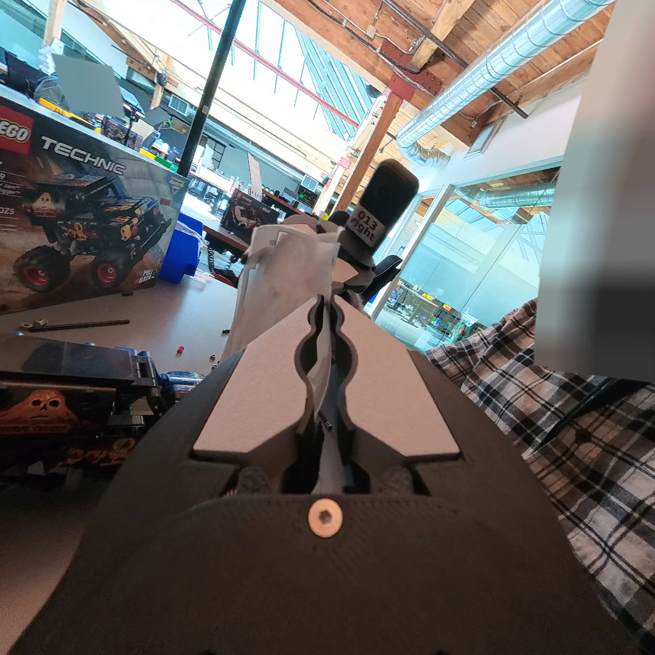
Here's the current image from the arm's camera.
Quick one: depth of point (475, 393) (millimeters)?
about 391 millimeters
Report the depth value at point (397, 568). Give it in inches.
about 1.7 inches
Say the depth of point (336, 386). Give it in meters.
about 0.461 meters
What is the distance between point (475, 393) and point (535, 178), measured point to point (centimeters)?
about 416.9 centimeters
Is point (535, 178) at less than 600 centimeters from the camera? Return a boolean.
true
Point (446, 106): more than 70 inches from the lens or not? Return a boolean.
true
